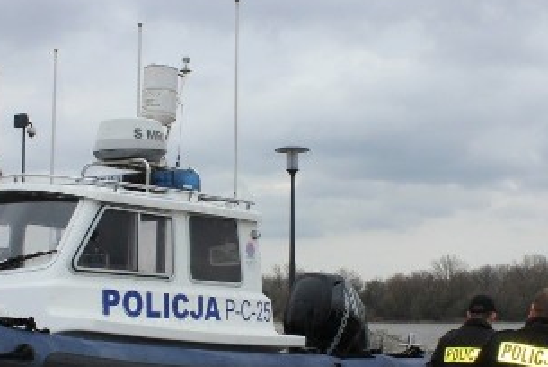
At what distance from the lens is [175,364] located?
518 cm

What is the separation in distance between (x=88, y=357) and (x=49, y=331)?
35cm

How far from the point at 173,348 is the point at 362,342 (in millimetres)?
2752

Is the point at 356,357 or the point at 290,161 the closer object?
the point at 356,357

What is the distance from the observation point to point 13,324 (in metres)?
4.86

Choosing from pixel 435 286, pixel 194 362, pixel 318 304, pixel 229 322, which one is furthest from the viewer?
pixel 435 286

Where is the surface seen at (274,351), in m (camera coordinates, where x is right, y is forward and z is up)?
(0.00, 6.50, -1.14)

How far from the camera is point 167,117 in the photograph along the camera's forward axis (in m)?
7.44

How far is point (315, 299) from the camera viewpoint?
753 centimetres

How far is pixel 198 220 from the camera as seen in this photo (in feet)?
20.8

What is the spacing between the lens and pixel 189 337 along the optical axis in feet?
19.2

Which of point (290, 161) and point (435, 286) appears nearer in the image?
point (290, 161)

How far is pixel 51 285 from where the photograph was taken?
542cm

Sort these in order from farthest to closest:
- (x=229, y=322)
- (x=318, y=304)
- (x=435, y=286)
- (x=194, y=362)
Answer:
(x=435, y=286), (x=318, y=304), (x=229, y=322), (x=194, y=362)

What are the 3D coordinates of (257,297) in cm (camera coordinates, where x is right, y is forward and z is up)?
(-11, 667, -79)

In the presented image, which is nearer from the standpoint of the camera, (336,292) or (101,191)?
(101,191)

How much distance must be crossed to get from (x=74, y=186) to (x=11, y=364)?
5.35 feet

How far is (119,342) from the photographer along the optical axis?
5.20 meters

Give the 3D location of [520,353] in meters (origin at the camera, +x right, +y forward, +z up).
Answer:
(1.15, 4.48, -0.79)

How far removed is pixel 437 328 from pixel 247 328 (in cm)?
5935

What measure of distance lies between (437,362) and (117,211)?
214 cm

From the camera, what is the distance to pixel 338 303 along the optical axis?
753cm

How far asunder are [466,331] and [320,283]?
6.24ft
